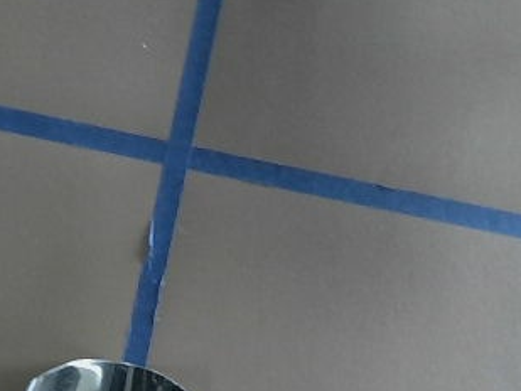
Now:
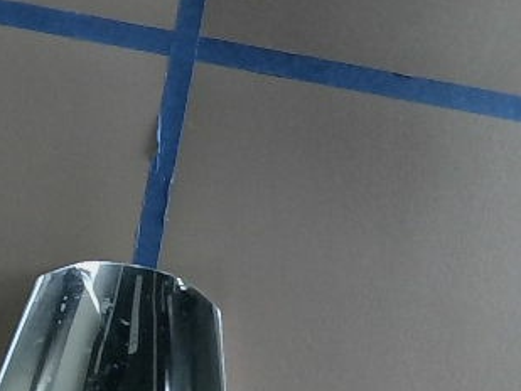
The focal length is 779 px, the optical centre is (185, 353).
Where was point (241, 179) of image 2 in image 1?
[229, 282]
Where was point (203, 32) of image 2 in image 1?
[195, 143]
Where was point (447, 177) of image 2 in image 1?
[425, 284]
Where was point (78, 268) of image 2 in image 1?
[70, 368]
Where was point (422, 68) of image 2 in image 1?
[402, 180]
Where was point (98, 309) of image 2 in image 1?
out of view
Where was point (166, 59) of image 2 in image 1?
[159, 167]
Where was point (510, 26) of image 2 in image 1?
[485, 142]
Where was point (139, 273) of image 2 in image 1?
[129, 372]
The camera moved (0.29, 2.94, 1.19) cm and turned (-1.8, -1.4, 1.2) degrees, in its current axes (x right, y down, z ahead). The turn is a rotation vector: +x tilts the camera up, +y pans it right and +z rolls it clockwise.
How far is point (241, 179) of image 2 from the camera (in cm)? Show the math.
Same point in image 1: (229, 282)
Lens distortion: small
Without the rotation = (229, 282) rotated by (1.8, 1.4, -1.2) degrees = (247, 256)
Parallax in y = 256 - 179 = 77 px
Pixels from centre = 256 - 353 = -97 px
Depth = (focal length · move down - pixels from centre · move ahead) / parallax = (779 · 2.94 - (-97) · 1.19) / 77 = (2290.26 - (-115.43)) / 77 = 2405.69 / 77 = 31.2 cm
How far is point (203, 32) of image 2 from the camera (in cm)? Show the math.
Same point in image 1: (195, 143)
Lens distortion: small
Without the rotation = (195, 143) rotated by (1.8, 1.4, -1.2) degrees = (210, 116)
Parallax in y = 116 - 32 = 84 px
Pixels from centre = 116 - 353 = -237 px
Depth = (focal length · move down - pixels from centre · move ahead) / parallax = (779 · 2.94 - (-237) · 1.19) / 84 = (2290.26 - (-282.03)) / 84 = 2572.29 / 84 = 30.6 cm
